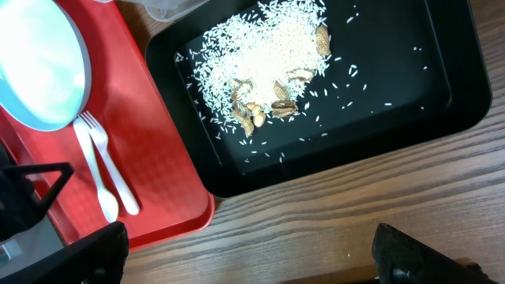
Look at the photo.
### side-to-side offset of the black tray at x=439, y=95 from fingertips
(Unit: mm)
Something like 174 millimeters to the right.

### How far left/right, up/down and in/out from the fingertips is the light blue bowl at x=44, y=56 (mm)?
Roughly 280 millimeters to the left, 34 millimeters up and 285 millimeters forward.

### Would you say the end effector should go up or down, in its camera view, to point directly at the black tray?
Nudge it up.

